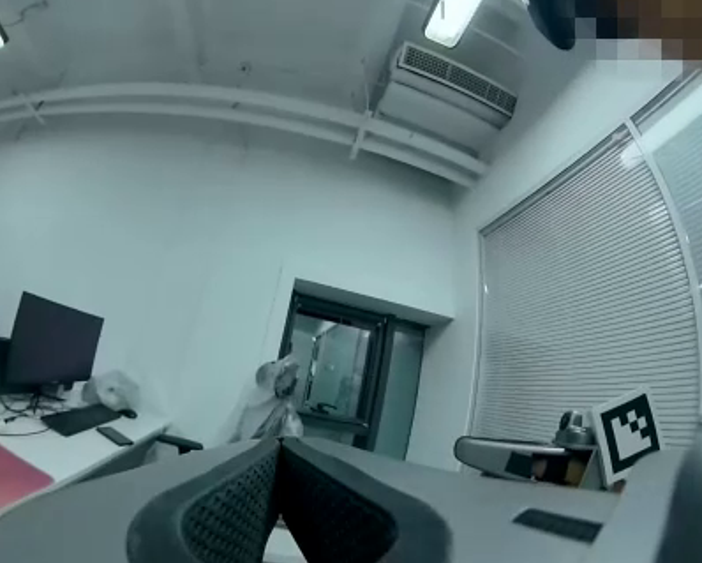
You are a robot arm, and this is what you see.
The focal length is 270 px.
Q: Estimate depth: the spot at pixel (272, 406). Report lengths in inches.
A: That's 37.3in.
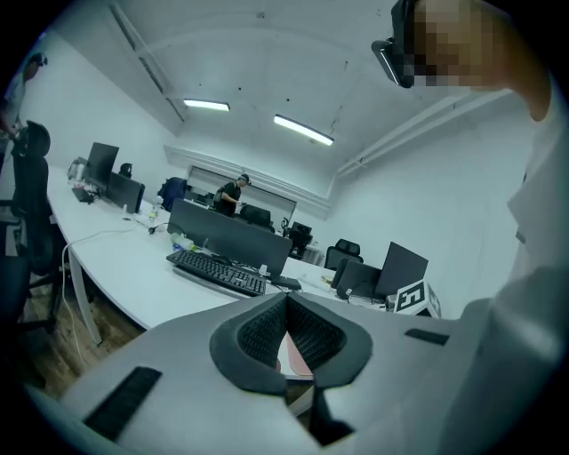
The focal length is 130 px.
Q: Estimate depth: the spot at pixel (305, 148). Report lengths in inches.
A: That's 133.2in.
